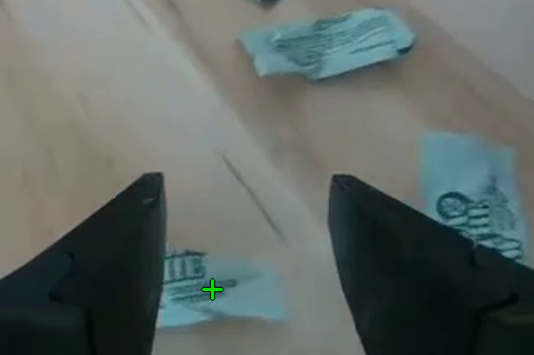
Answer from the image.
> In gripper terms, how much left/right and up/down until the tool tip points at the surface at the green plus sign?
0.3 inches to the left and 1.5 inches down to line up with the surface at the green plus sign.
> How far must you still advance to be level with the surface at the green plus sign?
About 0.8 inches along the axis.
